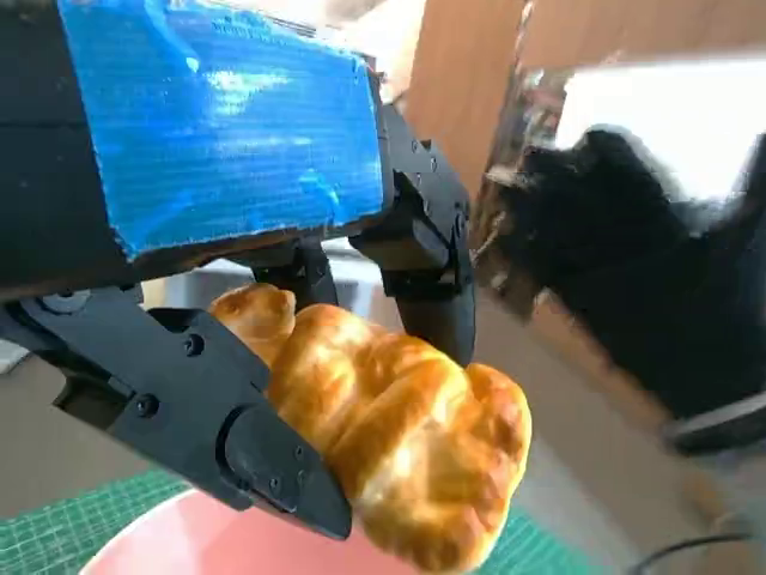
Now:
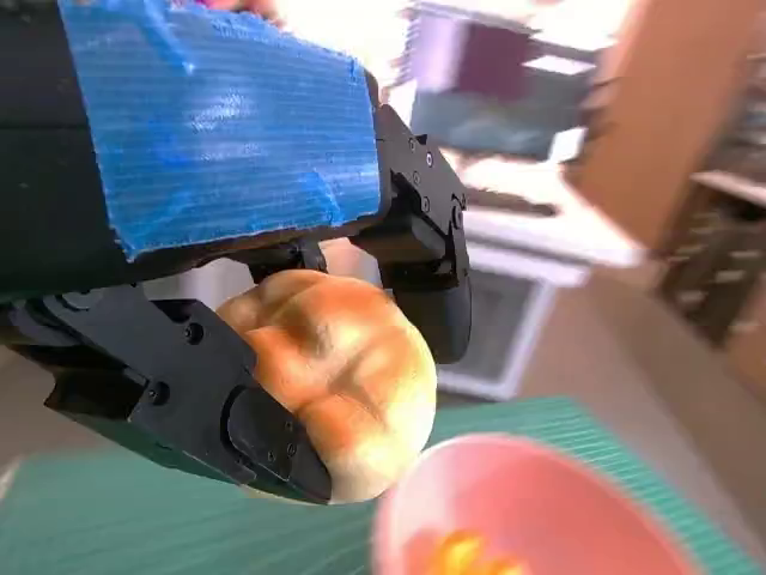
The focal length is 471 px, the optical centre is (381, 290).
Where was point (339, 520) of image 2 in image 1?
out of view
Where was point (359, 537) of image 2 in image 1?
out of view
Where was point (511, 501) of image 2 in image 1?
[278, 539]
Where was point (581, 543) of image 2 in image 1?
[360, 566]
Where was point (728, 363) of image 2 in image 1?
[534, 332]
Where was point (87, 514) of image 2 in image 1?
out of view
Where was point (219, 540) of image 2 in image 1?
out of view
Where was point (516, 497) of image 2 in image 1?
[283, 533]
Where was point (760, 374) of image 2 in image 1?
[558, 337]
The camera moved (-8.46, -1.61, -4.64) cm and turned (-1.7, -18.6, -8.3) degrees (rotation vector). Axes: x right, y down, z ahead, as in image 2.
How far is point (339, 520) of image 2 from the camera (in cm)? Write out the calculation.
Match in image 1: out of view, so can't triangulate
Depth by eye ≈ 36.8 cm
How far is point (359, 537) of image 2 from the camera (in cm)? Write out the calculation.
Match in image 1: out of view, so can't triangulate
Depth by eye ≈ 35.9 cm
